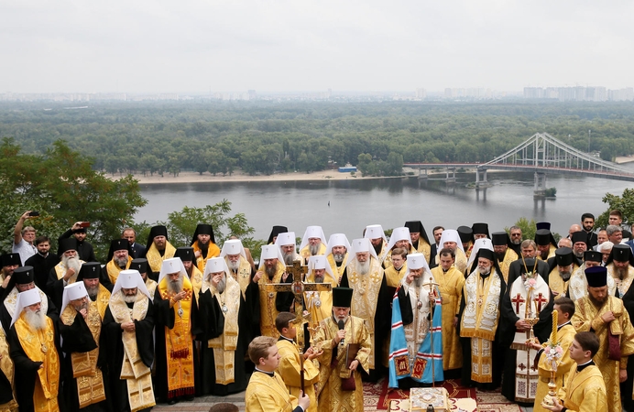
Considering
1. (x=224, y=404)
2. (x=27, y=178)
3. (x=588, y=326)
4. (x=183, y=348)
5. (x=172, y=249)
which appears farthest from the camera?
(x=27, y=178)

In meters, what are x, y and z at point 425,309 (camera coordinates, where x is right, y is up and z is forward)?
(1.28, -1.21, 8.62)

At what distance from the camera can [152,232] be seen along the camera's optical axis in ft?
34.1

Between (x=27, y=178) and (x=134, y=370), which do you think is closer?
(x=134, y=370)

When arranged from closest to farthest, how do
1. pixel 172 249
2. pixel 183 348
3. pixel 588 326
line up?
pixel 588 326 < pixel 183 348 < pixel 172 249

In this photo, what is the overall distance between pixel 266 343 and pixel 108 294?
3.78 metres

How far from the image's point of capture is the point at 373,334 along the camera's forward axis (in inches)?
353

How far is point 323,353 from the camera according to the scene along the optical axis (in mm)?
6680

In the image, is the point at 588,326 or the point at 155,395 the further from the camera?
the point at 155,395

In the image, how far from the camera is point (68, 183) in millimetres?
34062

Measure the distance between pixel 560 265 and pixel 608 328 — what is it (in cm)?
134

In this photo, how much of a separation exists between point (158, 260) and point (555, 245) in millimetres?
5549

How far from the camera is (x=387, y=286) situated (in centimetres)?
905

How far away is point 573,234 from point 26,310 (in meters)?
6.72

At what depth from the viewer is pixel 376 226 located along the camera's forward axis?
33.5 ft

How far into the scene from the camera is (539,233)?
10.0m

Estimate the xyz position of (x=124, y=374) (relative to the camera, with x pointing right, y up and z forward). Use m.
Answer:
(-2.17, -1.89, 8.22)

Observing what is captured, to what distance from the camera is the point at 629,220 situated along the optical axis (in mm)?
20578

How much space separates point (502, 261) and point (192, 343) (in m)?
4.09

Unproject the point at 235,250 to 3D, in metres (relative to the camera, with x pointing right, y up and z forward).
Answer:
(-1.04, -0.57, 9.40)

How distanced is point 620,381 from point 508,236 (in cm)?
284

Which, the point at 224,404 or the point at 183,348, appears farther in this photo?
the point at 183,348

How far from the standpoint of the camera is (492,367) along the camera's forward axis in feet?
28.0
